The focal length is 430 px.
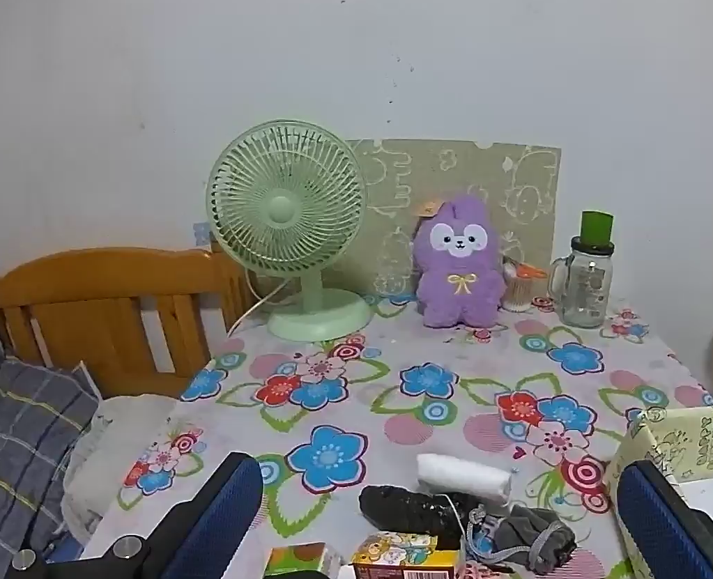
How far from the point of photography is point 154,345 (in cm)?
90.7

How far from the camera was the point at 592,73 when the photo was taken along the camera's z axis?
0.604 meters

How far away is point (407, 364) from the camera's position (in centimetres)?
56.7

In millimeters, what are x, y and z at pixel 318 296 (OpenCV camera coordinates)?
(-62, 11, 693)

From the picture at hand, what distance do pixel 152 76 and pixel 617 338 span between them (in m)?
0.970

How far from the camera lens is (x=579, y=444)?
1.253 ft

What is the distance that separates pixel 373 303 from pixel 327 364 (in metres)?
0.211

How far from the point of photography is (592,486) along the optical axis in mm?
326

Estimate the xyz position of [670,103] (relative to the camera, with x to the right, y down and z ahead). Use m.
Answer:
(0.556, -0.372, 0.587)

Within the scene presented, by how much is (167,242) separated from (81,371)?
421 mm

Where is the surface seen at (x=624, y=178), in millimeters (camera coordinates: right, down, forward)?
(476, -219, 658)

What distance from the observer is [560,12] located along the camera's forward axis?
0.574 m

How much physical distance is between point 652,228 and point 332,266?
2.043 feet

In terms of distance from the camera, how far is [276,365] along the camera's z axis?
0.586m

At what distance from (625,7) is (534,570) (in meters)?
0.863

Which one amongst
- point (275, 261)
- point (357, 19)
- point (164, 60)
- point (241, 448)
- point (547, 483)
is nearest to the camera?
point (547, 483)

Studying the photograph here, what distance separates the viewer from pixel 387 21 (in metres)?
0.631

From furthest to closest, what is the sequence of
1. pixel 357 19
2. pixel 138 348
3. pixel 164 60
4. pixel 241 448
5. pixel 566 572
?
pixel 138 348, pixel 164 60, pixel 357 19, pixel 241 448, pixel 566 572

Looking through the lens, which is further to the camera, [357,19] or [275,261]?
[357,19]

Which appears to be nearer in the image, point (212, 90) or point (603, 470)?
point (603, 470)

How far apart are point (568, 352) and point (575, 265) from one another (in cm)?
14.7

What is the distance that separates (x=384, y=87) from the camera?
26.60 inches

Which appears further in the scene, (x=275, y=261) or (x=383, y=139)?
(x=383, y=139)
